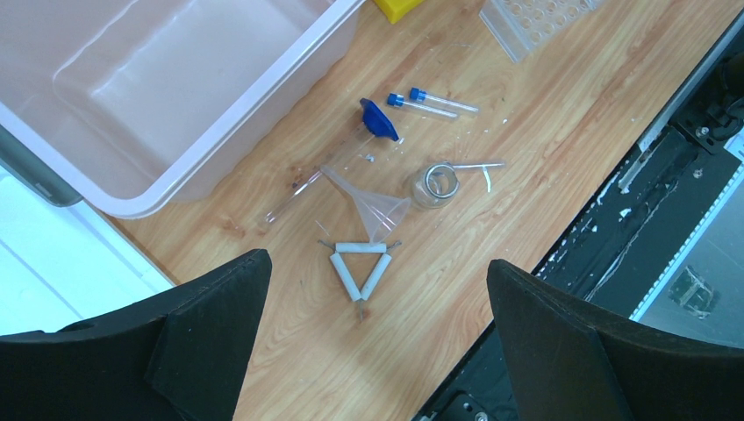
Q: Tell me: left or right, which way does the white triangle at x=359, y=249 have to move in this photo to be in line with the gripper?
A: right
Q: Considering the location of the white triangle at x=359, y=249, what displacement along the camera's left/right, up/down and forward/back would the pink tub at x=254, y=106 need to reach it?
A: 0.070 m to the right, 0.117 m down, 0.133 m forward
